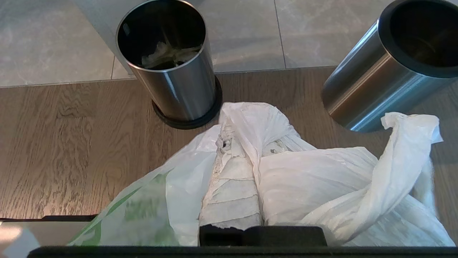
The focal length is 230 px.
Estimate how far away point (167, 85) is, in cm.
50.7
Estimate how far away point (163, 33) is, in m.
0.592
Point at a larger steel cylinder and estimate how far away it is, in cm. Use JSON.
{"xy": [386, 67], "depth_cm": 51.8}
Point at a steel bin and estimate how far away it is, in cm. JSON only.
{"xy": [172, 75], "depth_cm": 47.2}
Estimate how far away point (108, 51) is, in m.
0.832
